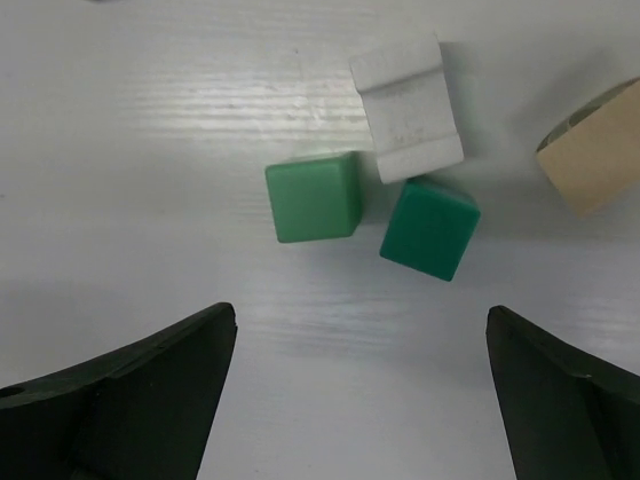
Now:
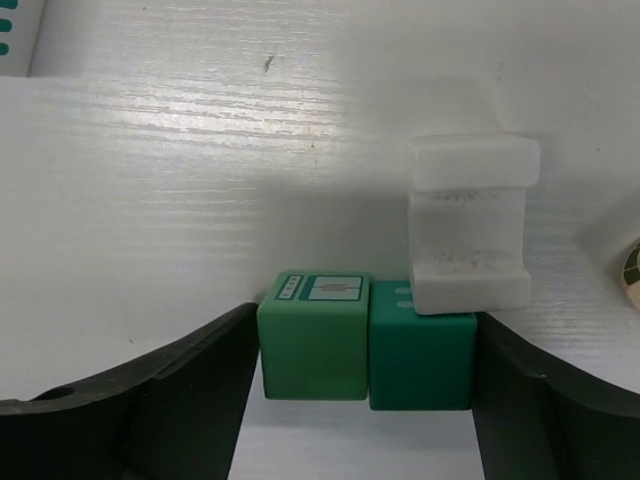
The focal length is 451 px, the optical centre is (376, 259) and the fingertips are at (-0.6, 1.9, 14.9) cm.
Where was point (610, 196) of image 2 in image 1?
[529, 89]
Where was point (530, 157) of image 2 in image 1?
[430, 47]
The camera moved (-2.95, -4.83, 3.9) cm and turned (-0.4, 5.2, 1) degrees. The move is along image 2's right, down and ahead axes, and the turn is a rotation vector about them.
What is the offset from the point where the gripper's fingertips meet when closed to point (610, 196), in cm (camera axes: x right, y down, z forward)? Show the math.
In image 1: (529, 89)
Lens distortion: small
With the camera's turn undone = (529, 89) rotated by (0.4, -5.2, -1) degrees = (482, 88)
Parallax in x = 482 − 610 = -128 px
Pixels from centre = 482 − 376 = 106 px
Depth = (focal length × move right − pixels from centre × move ahead) / parallax = (451 × (-2.95) − 106 × 3.9) / (-128) = (-1330.45 − 413.4) / (-128) = -1743.85 / (-128) = 13.6 cm
Right of the camera = (x − centre x) × depth / focal length = (610 − 376) × 13.6 / 451 = 7.1 cm
Down from the camera = (y − centre y) × depth / focal length = (196 − 259) × 13.6 / 451 = -1.9 cm
Offset = (right, down, depth) − fingertips = (7.1, -1.9, 13.6) − (-0.6, 1.9, 14.9) = (7.7, -3.8, -1.3) cm
Between the fingers? no
